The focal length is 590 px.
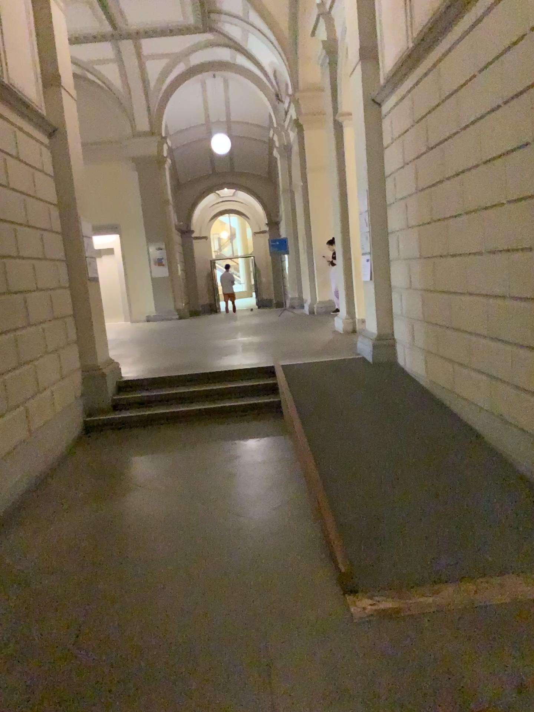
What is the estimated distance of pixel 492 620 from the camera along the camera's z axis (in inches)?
94.0

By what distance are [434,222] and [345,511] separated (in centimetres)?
256

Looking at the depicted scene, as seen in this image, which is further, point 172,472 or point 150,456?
point 150,456

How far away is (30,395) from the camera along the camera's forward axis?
15.3ft

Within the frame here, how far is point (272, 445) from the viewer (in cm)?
493

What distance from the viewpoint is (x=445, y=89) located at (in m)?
4.30

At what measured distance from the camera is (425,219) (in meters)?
4.94

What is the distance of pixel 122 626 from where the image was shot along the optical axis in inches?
101

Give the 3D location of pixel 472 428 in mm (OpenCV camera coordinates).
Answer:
(1502, 546, 4340)

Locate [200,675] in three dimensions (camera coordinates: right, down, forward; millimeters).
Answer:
(-253, 1203, 2211)

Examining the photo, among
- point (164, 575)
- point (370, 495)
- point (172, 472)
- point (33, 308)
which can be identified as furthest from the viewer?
point (33, 308)

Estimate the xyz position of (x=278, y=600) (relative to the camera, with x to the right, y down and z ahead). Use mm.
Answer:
(45, 1110, 2660)

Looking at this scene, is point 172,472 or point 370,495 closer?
point 370,495

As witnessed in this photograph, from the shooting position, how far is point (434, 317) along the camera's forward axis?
16.4ft

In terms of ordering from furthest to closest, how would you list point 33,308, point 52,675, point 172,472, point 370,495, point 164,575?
1. point 33,308
2. point 172,472
3. point 370,495
4. point 164,575
5. point 52,675

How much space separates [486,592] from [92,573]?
1931mm

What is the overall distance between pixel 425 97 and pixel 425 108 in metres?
0.09

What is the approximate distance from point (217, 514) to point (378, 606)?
4.59ft

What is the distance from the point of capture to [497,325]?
12.4 feet

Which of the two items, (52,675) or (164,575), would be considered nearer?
(52,675)

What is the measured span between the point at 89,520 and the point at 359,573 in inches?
73.1

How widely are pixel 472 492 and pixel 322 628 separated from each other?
1.43 metres

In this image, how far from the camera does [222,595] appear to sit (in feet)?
9.00
